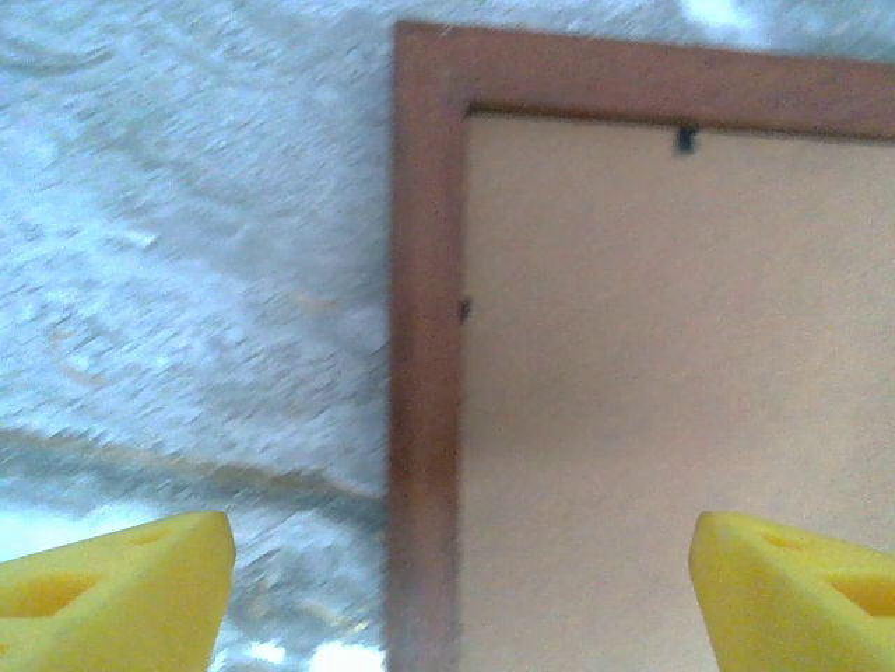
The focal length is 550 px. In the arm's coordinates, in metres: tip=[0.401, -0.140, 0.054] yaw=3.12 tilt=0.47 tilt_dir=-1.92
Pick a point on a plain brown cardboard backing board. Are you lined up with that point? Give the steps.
Plain brown cardboard backing board: pixel (678, 356)
Spot straight below the gripper: (440, 491)
Gap right in the image ≈ 0.060 m
Gap up in the image ≈ 0.030 m
Image right, in the arm's axes = (cos(yaw), sin(yaw)) = (cos(3.12), sin(3.12)) = (-1.000, 0.022)
Image up, in the arm's axes = (-sin(yaw), cos(yaw)) = (-0.022, -1.000)
Move = gap right × image right + gap up × image up = 0.060 × (-1.000, 0.022) + 0.030 × (-0.022, -1.000) = (-0.061, -0.029) m
Target = tip + move = (0.401, -0.140) + (-0.061, -0.029) = (0.340, -0.169) m
Distance to move = √((-0.061)² + (-0.029)²) = 0.068 m
Lined up (within 0.02 m)? 0.068 ≥ 0.02, so no
